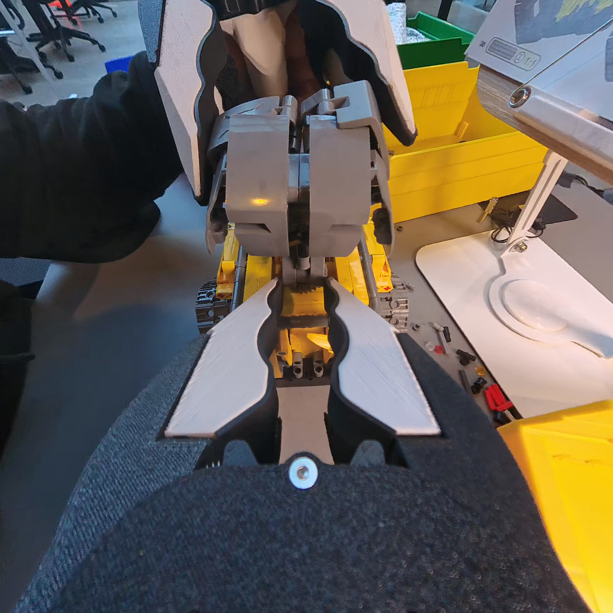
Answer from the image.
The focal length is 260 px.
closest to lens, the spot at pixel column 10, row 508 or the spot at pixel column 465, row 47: spot at pixel column 10, row 508
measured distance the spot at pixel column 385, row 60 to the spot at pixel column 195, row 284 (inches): 10.4
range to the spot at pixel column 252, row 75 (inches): 6.1
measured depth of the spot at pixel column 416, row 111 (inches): 16.9
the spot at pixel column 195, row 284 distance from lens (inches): 11.9
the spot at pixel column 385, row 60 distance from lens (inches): 4.3
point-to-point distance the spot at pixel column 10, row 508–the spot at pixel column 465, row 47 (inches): 34.5
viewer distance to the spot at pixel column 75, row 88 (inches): 95.8
